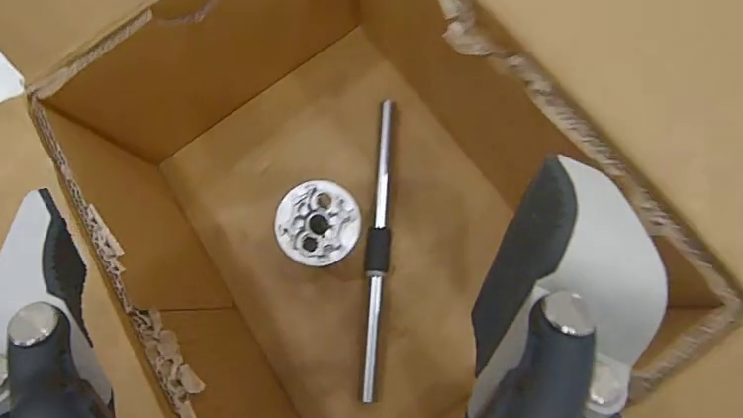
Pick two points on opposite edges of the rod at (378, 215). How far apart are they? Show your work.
Real size: about 21.8 cm
Opposite edges: (373, 401), (382, 103)
Size in the image = sqrt((382 - 373)^2 + (401 - 103)^2) = 298 px
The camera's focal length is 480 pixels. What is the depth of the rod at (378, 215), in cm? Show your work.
Distance = focal length * real size / size in the image = 480 * 21.8 / 298 = 35.1 cm
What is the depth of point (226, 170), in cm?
41.1
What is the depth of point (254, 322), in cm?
37.0
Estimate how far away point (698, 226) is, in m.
0.19
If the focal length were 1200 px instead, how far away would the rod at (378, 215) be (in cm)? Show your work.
Distance = focal length * real size / size in the image = 1200 * 21.8 / 298 = 87.8 cm
